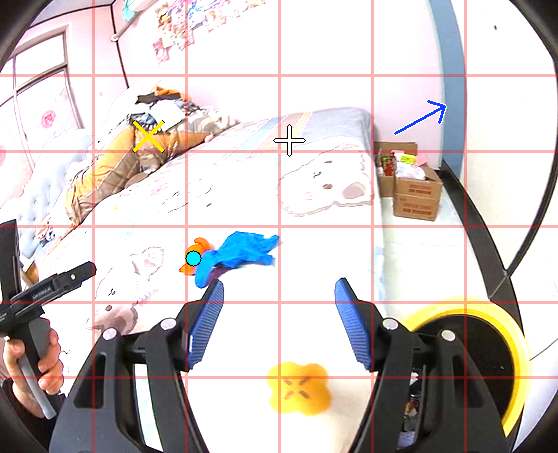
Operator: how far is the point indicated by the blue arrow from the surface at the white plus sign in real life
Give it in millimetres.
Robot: 1219 millimetres.
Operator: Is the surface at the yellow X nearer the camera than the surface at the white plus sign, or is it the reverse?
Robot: The surface at the white plus sign.
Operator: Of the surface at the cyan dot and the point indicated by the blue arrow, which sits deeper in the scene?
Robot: The point indicated by the blue arrow.
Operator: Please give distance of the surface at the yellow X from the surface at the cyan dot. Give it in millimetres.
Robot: 1207 millimetres.
